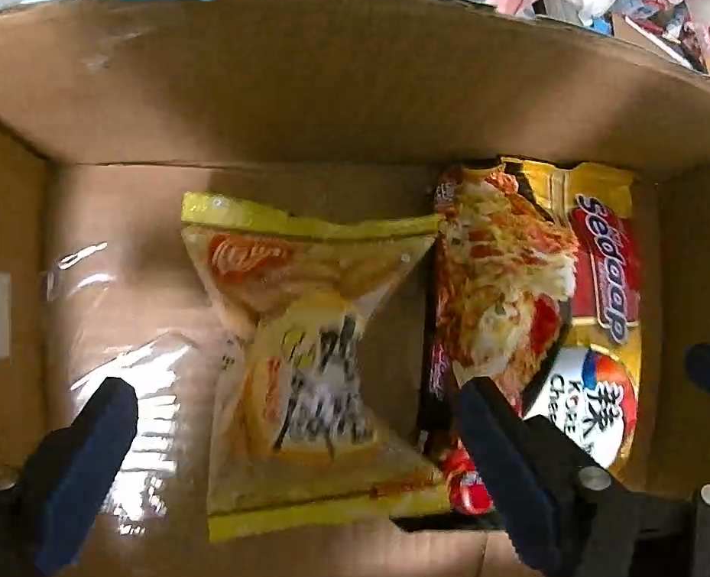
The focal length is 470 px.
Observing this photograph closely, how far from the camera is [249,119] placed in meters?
0.139

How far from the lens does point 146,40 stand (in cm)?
8.7

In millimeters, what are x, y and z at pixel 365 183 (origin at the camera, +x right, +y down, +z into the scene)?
(5, -43, 190)

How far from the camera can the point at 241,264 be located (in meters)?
0.151

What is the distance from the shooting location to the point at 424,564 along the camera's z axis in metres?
0.200

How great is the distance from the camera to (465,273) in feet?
0.581

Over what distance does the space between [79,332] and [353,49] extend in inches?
5.77

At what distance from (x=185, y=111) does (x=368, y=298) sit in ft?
0.267

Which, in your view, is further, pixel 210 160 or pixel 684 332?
pixel 684 332

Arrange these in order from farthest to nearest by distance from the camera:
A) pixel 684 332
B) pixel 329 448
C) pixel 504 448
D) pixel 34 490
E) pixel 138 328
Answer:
pixel 684 332
pixel 138 328
pixel 329 448
pixel 504 448
pixel 34 490

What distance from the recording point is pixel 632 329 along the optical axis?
17.7 cm

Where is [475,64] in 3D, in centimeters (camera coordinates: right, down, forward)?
(3.3, -5.8, 11.1)

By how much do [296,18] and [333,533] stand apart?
195 mm

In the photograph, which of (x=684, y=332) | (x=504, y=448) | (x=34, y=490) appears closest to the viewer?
(x=34, y=490)

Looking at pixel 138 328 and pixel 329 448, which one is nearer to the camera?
pixel 329 448

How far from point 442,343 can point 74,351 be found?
0.147 metres

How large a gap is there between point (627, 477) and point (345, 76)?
26.4 cm

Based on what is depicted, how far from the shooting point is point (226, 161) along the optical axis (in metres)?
0.175

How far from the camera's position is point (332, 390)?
14.5 cm

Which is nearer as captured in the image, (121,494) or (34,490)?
(34,490)

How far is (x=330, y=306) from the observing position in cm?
14.9

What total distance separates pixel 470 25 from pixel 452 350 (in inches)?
4.69

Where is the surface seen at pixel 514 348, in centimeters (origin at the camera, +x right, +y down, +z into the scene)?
(6.0, 2.3, 16.7)
